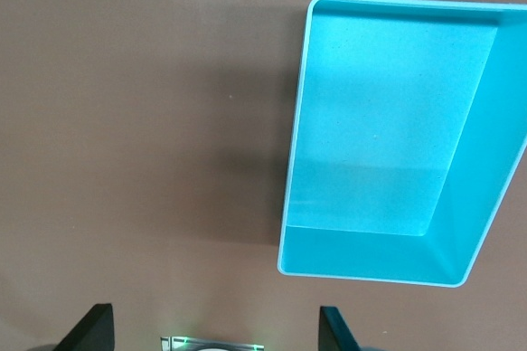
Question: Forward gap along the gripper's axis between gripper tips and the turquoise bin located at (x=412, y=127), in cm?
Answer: 30.4cm

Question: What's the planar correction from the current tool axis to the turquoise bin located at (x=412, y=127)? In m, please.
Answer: 0.236m right, 0.105m up

